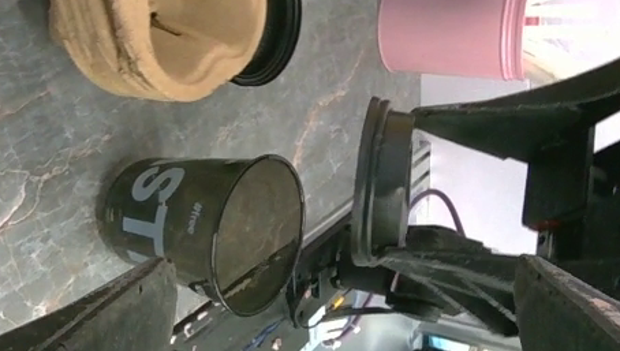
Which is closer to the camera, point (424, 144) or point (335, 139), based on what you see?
point (335, 139)

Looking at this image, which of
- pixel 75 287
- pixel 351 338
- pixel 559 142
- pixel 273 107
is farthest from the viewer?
pixel 351 338

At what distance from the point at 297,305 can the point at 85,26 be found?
13.87 inches

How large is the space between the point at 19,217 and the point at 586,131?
0.287m

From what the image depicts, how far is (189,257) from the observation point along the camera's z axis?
0.300m

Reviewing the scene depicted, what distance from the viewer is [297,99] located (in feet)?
1.701

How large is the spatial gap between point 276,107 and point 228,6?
0.573 feet

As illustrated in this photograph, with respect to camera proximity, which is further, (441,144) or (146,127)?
(441,144)

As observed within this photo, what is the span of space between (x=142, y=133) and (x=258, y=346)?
0.231 m

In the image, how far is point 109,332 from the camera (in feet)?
0.356

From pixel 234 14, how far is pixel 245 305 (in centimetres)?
15.5

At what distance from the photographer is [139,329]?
0.403ft

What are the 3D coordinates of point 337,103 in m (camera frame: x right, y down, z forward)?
(0.029, -0.071, 0.588)

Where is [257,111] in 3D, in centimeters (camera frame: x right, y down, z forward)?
(-4.0, -5.0, 46.7)

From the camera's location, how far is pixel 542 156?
12.56 inches

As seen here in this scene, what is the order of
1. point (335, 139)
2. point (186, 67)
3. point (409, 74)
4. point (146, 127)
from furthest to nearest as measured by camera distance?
point (409, 74) → point (335, 139) → point (146, 127) → point (186, 67)

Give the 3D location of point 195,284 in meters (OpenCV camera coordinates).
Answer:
(-0.058, 0.056, 0.305)

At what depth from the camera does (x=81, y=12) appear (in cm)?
24.9

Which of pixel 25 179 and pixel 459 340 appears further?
pixel 459 340

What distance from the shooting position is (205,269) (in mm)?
294

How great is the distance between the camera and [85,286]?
0.341 metres

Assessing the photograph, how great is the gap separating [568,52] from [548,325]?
60.1 cm

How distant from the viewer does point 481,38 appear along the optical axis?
59.7 cm
